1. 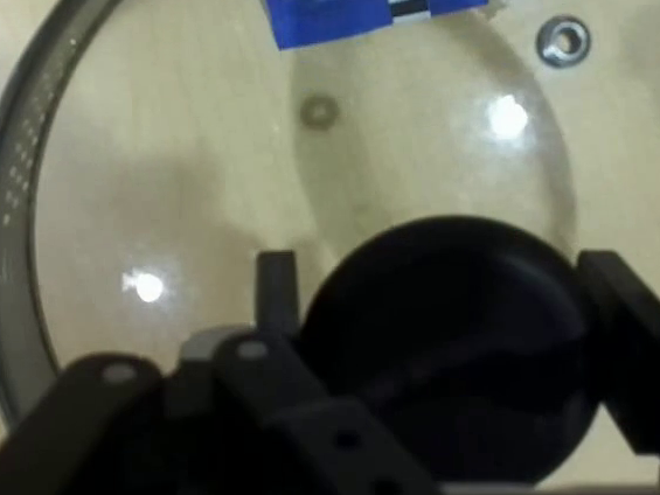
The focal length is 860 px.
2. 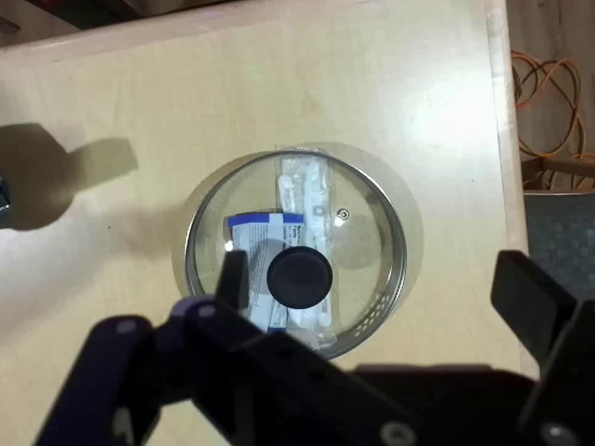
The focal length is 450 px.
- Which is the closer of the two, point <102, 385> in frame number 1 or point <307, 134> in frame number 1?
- Point <102, 385> in frame number 1 is the nearer one.
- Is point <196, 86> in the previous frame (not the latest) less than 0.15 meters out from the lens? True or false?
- False.
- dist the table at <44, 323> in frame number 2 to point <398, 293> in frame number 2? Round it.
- Around 0.35 meters, point to point.
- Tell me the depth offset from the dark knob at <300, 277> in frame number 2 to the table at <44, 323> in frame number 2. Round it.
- The table at <44, 323> in frame number 2 is farther by 0.08 meters.
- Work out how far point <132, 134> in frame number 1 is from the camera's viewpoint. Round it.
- Around 0.31 meters.
